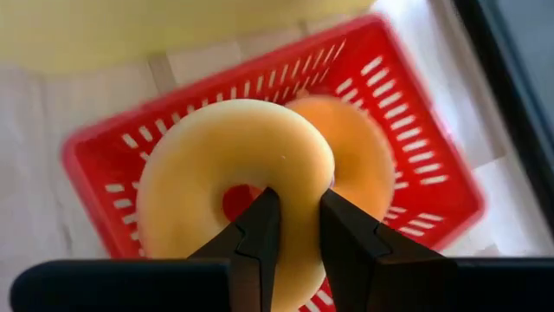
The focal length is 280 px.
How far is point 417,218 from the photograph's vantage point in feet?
0.498

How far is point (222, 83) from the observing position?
119 mm

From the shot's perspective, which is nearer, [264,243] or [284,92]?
[264,243]

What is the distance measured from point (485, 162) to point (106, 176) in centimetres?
24.0

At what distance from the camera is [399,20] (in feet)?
0.672

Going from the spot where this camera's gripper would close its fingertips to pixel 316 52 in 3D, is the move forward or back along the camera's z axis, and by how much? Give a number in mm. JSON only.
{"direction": "forward", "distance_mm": 23}

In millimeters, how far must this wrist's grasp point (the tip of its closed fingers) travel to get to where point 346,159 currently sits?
48

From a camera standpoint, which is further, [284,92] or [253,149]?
[284,92]

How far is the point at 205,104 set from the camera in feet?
0.417

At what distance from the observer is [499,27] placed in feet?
0.684

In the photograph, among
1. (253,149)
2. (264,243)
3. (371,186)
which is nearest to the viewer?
(264,243)

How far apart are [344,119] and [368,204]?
0.046 meters

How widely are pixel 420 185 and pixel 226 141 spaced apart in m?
0.113

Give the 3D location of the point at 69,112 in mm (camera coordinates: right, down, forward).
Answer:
(-109, -22, 146)

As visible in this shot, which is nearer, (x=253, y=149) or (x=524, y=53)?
(x=253, y=149)

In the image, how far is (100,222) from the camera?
100 mm

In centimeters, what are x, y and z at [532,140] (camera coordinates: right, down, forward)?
(18.9, -0.9, 20.5)

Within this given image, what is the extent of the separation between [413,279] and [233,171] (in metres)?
0.070

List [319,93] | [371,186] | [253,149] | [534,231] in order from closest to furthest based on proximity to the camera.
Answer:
[253,149]
[371,186]
[319,93]
[534,231]

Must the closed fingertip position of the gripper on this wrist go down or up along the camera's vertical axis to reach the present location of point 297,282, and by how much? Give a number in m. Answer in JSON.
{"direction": "down", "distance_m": 0.026}

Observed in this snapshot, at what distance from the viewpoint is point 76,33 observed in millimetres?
152

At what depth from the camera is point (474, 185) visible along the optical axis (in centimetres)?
13.4

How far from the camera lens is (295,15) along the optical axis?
0.181 meters

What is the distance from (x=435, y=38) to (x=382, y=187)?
0.138m

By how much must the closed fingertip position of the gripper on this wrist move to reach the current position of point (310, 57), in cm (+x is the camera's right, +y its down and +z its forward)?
(0.6, -6.4, 2.6)

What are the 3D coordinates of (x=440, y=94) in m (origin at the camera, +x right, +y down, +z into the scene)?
(0.119, -0.043, 0.203)

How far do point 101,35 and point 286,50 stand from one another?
10.9 cm
